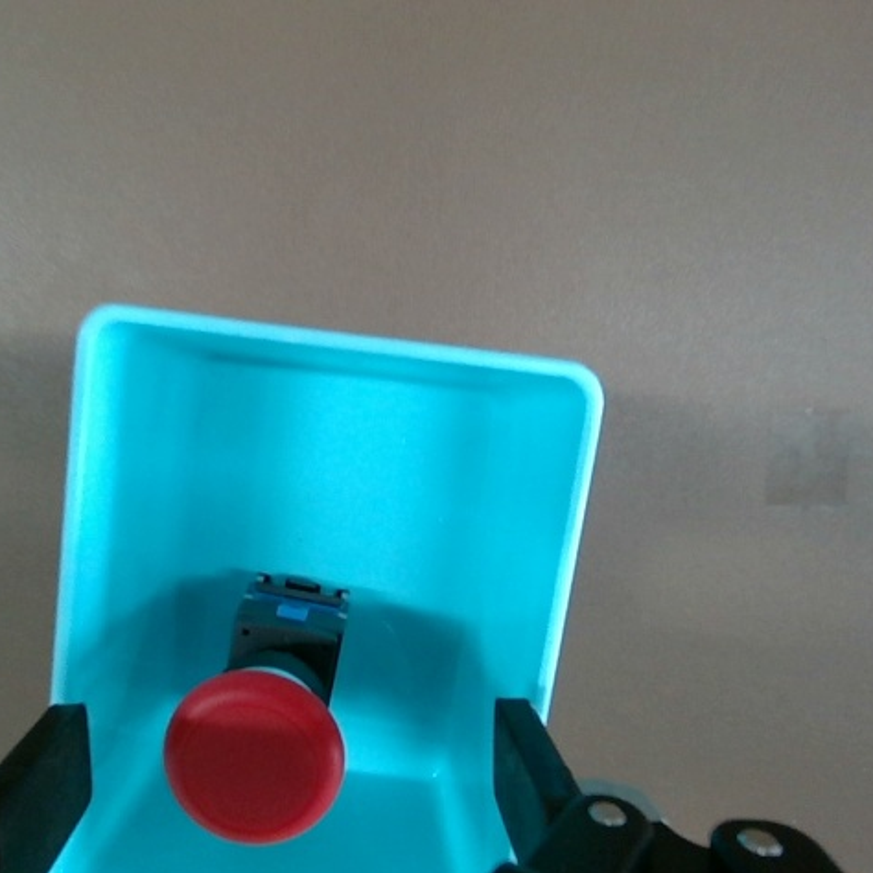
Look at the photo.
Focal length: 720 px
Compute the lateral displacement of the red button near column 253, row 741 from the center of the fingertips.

Left 7mm.

